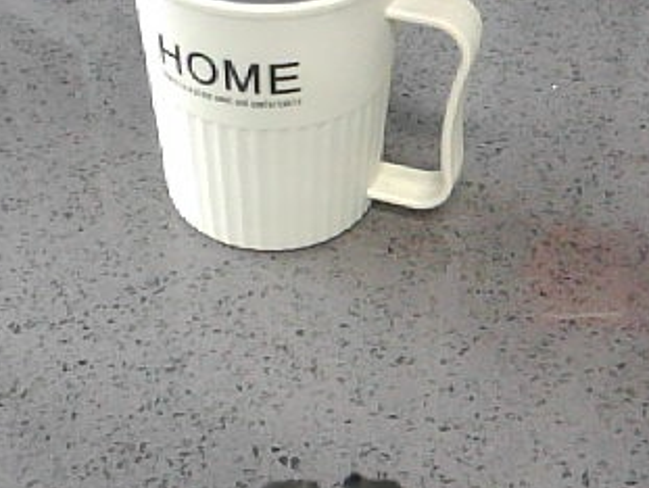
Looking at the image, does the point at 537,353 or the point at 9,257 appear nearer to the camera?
the point at 537,353

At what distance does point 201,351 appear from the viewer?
319 millimetres

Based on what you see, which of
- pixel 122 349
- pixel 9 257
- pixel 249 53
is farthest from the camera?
pixel 9 257

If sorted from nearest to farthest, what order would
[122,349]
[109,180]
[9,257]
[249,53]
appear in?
[249,53] < [122,349] < [9,257] < [109,180]

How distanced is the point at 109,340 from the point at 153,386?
2.4 centimetres

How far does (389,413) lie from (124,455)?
3.08 inches

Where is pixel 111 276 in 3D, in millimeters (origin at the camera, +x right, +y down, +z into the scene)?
(-71, 11, 341)

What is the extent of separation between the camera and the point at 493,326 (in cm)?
33.0

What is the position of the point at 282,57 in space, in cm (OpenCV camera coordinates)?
(-1.2, -5.3, 29.6)

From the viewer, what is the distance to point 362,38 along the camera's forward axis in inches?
11.98

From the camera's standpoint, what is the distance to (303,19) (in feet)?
0.946

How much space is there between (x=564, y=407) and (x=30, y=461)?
0.157 metres

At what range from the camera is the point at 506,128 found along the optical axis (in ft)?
1.332

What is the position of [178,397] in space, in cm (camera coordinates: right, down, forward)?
(-4.4, 4.6, 30.6)

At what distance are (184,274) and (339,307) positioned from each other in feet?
0.174

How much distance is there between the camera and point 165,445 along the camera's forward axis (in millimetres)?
294

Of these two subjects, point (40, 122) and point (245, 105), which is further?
point (40, 122)

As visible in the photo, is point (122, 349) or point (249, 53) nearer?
point (249, 53)

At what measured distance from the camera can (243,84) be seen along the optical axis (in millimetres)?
303

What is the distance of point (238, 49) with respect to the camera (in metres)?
0.294

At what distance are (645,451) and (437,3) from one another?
0.145 metres

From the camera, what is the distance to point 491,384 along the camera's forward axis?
313mm

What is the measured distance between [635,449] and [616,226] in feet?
0.316
